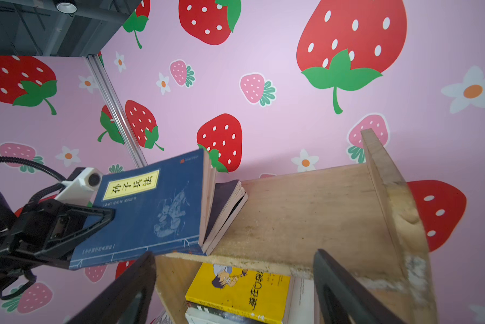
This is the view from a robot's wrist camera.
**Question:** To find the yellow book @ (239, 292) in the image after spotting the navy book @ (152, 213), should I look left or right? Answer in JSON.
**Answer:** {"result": "right"}

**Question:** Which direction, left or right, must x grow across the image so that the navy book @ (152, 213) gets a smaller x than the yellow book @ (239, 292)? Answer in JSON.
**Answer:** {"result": "right"}

